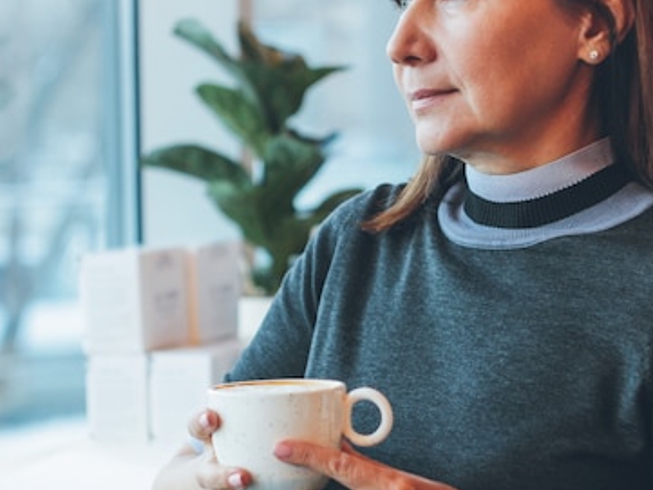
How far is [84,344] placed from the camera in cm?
205

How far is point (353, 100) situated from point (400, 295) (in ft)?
6.77

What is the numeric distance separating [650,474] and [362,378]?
0.27 metres

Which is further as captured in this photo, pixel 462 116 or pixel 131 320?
pixel 131 320

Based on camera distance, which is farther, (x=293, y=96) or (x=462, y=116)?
(x=293, y=96)

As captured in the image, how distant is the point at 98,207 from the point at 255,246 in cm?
55

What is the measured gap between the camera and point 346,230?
1397 mm

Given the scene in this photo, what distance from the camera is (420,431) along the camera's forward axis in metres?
1.26

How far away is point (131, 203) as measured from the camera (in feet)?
9.11

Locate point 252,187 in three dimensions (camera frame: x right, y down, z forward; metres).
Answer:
(-0.11, -0.08, 2.16)

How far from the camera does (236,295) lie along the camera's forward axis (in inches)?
83.8

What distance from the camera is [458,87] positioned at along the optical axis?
4.06 feet

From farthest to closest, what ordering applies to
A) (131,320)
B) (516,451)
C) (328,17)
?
1. (328,17)
2. (131,320)
3. (516,451)

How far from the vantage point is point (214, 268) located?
6.88 feet

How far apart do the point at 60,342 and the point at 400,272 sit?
1.38 m

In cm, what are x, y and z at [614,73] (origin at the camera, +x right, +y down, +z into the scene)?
(26, -15, 131)

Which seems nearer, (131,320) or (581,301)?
(581,301)

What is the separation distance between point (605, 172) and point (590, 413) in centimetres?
23

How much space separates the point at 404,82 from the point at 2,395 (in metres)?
1.46

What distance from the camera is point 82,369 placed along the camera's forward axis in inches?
104

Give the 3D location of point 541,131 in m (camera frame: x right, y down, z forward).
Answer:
(0.19, -0.10, 1.29)

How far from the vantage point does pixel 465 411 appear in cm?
123

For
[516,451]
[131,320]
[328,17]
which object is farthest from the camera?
[328,17]
